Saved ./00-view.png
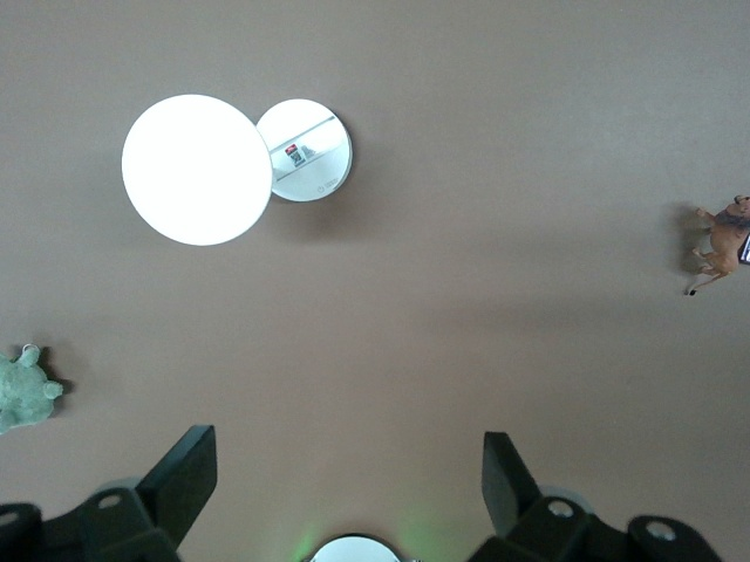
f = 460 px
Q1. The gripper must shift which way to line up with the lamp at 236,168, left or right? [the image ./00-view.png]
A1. left

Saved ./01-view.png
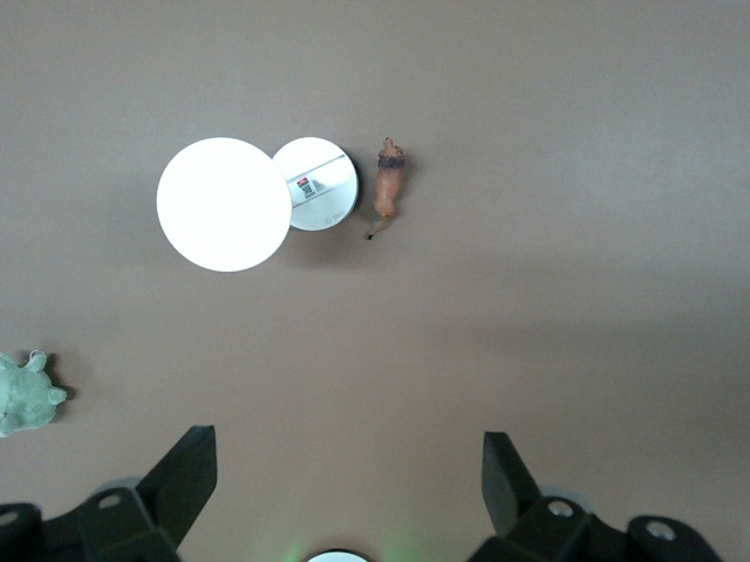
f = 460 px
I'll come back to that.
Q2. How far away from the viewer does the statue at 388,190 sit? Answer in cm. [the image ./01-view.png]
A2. 55.8 centimetres

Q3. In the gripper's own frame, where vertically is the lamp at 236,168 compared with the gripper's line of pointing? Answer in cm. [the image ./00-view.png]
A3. up 13.8 centimetres

